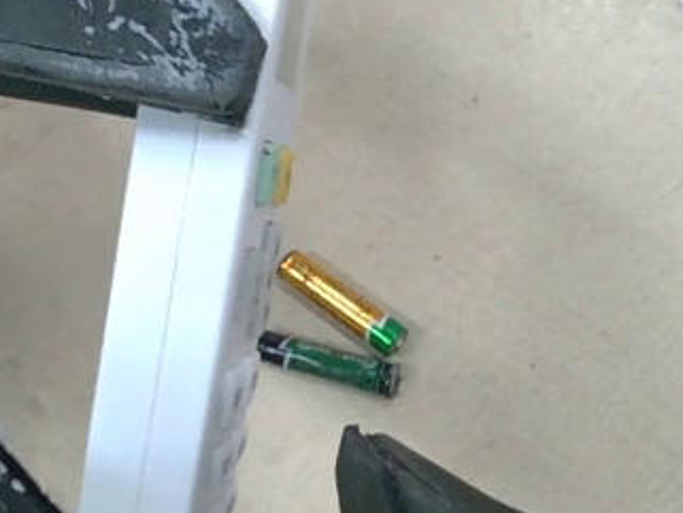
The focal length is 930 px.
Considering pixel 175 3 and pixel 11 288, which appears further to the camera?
pixel 11 288

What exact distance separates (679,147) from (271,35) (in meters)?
0.169

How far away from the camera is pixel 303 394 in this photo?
0.284 metres

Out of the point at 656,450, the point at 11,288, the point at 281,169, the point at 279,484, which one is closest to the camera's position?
the point at 281,169

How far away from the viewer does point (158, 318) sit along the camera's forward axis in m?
0.136

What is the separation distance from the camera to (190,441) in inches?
5.34

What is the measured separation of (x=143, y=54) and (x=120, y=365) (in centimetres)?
4.6

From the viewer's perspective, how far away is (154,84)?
12.7cm

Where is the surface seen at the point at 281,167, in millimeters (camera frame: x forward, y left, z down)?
(148, 10, -14)

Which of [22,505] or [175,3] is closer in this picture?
[175,3]

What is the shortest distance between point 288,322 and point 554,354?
7.7 cm

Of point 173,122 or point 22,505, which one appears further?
point 22,505

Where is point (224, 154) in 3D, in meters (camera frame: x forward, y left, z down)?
(0.135, 0.017, -0.015)

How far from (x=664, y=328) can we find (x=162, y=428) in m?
0.168

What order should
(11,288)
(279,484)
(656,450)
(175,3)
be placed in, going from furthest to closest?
1. (11,288)
2. (279,484)
3. (656,450)
4. (175,3)

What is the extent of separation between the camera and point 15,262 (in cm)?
31.9

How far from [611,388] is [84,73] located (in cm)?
18.4

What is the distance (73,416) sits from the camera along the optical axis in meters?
0.303

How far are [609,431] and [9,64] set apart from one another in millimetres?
194

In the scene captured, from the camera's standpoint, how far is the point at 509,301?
27.4cm

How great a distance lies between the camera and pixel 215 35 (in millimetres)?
127

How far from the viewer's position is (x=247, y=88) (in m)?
0.129

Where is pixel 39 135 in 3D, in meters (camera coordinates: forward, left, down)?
(0.325, 0.110, -0.045)
